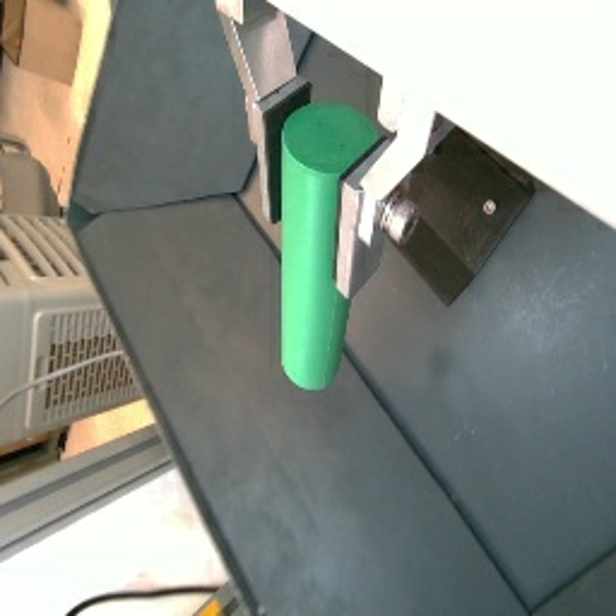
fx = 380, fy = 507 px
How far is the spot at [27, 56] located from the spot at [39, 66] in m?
0.063 metres
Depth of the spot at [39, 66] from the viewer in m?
2.131 metres
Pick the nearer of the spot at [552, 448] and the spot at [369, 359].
the spot at [552, 448]
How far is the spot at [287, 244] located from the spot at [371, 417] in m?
0.318 metres
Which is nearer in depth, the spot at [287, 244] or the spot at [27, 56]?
the spot at [287, 244]
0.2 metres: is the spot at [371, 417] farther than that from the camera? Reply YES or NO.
YES
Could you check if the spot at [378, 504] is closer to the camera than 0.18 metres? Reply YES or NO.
NO
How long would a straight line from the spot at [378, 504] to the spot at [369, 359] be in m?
0.121 metres
